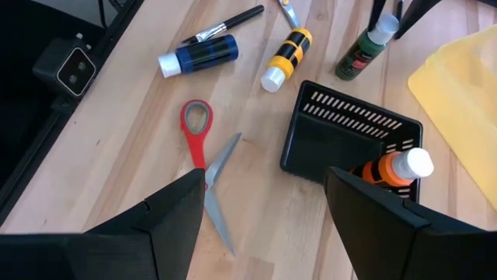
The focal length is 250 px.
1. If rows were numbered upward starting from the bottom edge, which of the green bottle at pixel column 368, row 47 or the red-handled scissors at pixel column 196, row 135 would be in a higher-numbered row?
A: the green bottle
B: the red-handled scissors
A
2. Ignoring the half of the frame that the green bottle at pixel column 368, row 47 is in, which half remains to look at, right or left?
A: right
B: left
B
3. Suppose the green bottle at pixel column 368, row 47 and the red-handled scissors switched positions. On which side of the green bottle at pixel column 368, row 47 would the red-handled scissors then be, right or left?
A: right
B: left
A
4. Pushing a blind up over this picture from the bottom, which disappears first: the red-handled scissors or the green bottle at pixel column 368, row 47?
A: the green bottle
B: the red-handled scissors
B
